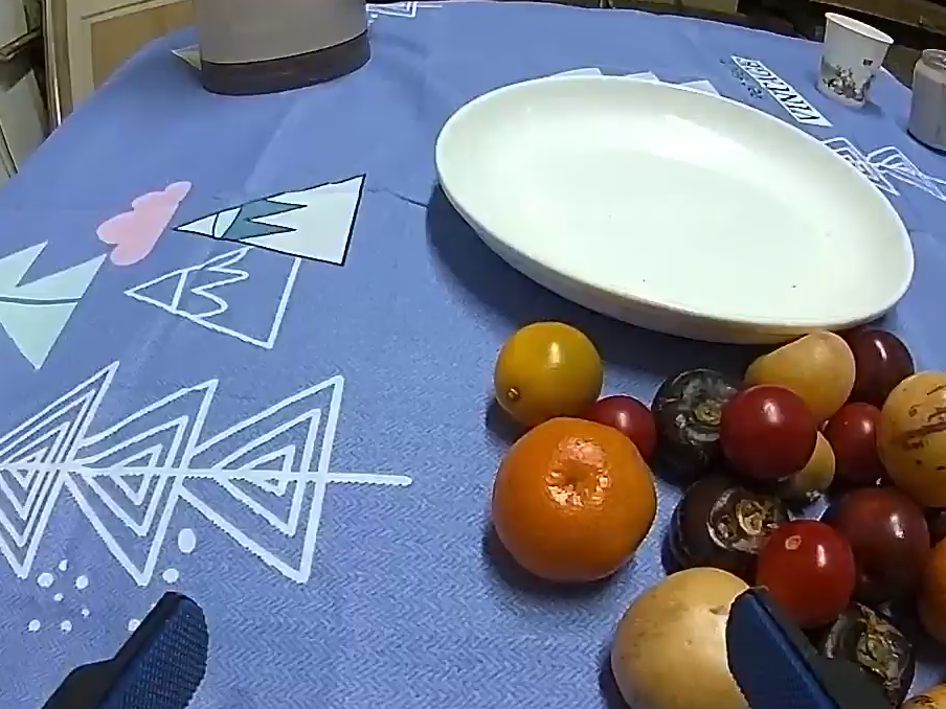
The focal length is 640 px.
**Which side of the image centre is crowded by the tan round fruit near x=673, y=677, right or left?**
right

**With pixel rows counted downward from the top edge, which has the smaller row number, the small orange citrus near x=573, y=502 or the tan round fruit near x=673, y=677?**
the small orange citrus

